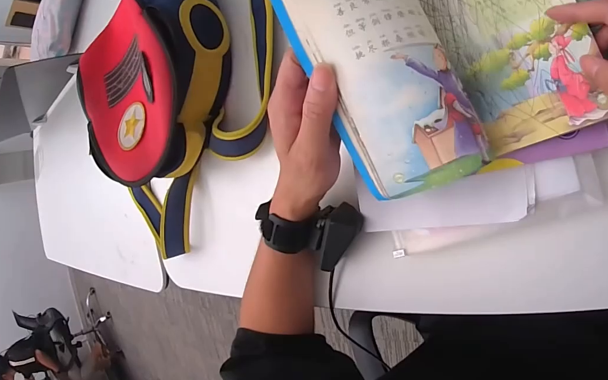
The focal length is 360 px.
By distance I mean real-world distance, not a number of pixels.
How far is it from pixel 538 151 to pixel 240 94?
0.35 metres

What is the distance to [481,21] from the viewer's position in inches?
8.98

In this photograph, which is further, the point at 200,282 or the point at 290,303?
the point at 200,282

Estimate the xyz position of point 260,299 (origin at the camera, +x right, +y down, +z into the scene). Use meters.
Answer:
(-0.049, 0.109, 0.360)

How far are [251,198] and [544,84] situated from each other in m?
0.36

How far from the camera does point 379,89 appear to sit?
8.66 inches

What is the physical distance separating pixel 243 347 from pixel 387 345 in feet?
3.21

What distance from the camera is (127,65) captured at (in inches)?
18.92

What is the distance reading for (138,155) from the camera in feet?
1.43

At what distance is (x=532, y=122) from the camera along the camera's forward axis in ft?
0.69

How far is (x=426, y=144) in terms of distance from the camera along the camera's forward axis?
0.22 m

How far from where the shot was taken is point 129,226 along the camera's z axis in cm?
67.0

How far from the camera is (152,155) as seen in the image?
421 millimetres

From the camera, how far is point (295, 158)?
25.4cm

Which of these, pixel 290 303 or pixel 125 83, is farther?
pixel 125 83

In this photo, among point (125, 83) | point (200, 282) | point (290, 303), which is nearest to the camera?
point (290, 303)

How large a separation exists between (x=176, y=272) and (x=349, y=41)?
19.12 inches

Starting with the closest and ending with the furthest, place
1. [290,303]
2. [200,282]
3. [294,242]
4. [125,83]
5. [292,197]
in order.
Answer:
[292,197], [294,242], [290,303], [125,83], [200,282]

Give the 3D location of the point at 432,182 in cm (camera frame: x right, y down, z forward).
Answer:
(8.3, -0.5, 22.3)

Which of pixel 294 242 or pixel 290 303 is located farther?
pixel 290 303

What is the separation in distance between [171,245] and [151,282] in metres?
0.20

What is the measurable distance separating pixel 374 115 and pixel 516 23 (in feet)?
0.42

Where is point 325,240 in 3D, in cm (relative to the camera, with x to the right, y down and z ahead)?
(1.9, 4.5, 32.3)
